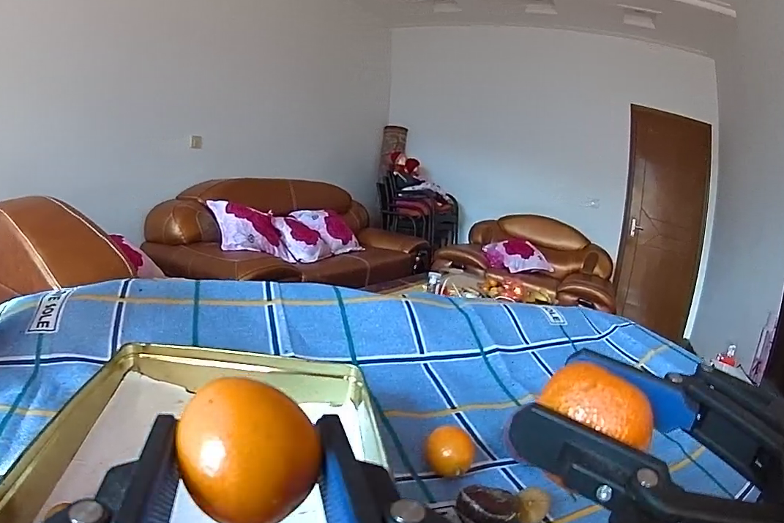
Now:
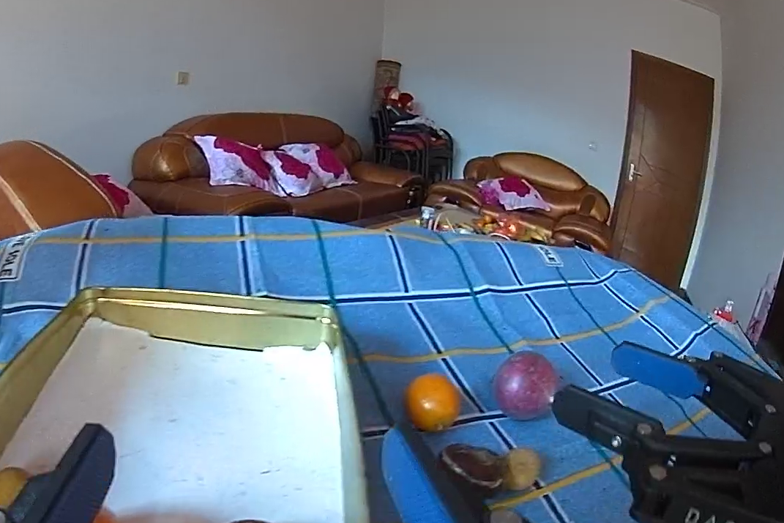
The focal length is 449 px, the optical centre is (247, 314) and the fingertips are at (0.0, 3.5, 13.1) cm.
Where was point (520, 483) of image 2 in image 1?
[532, 518]
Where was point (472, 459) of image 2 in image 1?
[488, 497]
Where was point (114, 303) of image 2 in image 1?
[153, 359]
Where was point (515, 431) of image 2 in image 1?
[525, 474]
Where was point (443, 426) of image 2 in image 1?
[461, 472]
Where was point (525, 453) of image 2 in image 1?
[535, 492]
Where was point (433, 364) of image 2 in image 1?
[448, 418]
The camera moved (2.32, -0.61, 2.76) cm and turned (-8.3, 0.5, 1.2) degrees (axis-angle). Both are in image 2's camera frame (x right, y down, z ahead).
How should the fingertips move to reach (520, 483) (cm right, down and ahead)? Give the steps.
In image 1: (532, 518)
Lens distortion: too large to triangulate
Depth by eye ≈ 21.1 cm
Right of the camera ≈ 15.9 cm
Down from the camera ≈ 9.8 cm
From the fingertips = (right, down, depth) − fingertips = (15.9, 9.8, 21.1) − (0.0, 3.5, 13.1) = (15.9, 6.3, 8.0) cm
Between the fingers? no
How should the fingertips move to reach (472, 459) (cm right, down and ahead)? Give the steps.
In image 1: (488, 497)
Lens distortion: too large to triangulate
Depth by eye ≈ 21.0 cm
Right of the camera ≈ 12.1 cm
Down from the camera ≈ 7.8 cm
From the fingertips = (right, down, depth) − fingertips = (12.1, 7.8, 21.0) − (0.0, 3.5, 13.1) = (12.1, 4.3, 7.9) cm
Between the fingers? no
